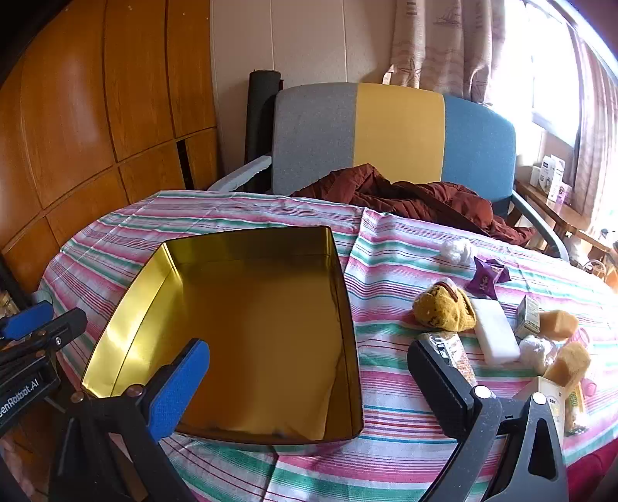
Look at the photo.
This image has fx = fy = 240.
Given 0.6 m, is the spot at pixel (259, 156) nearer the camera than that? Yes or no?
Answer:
No.
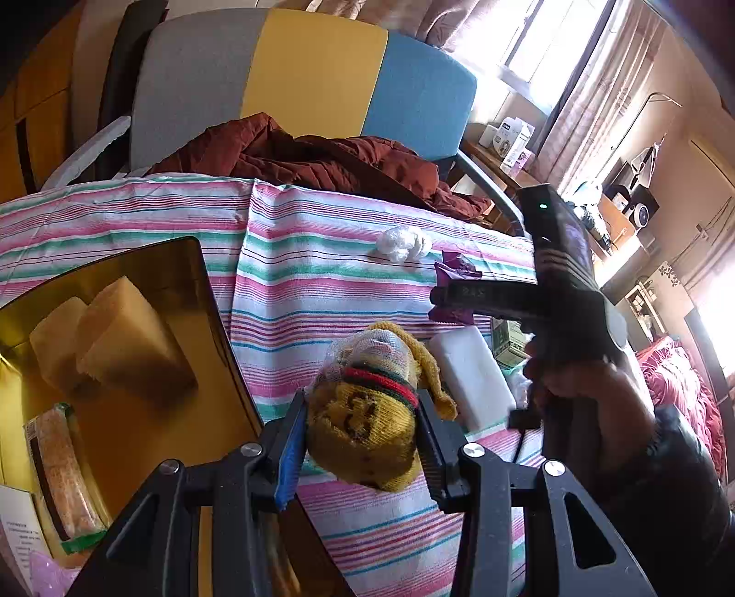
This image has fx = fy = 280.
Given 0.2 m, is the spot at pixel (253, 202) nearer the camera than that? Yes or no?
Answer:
No.
